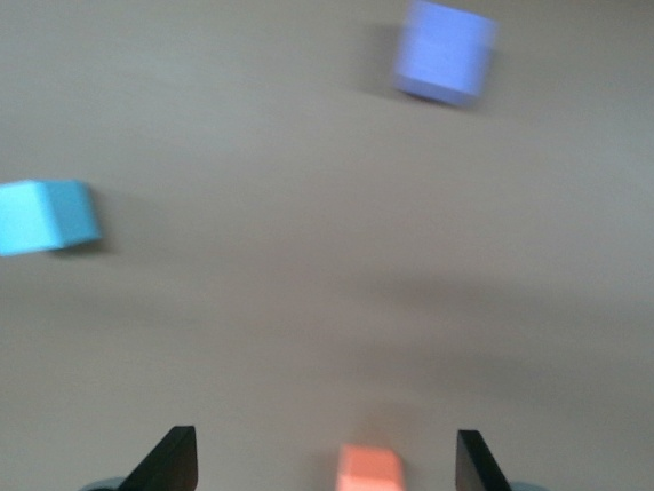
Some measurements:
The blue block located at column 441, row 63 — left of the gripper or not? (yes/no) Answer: No
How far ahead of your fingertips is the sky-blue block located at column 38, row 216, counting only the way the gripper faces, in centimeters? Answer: 24.6cm
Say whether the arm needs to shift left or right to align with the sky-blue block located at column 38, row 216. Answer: Left
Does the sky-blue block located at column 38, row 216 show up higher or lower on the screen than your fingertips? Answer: Higher
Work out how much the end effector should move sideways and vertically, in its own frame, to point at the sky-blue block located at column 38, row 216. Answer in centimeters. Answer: Left by 27.7cm, then up by 8.6cm
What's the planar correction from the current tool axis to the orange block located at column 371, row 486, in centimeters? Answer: Right by 2.6cm, then down by 19.7cm
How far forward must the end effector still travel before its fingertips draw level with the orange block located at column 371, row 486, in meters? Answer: 0.281m
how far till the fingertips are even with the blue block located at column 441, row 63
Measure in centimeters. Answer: 23.0cm
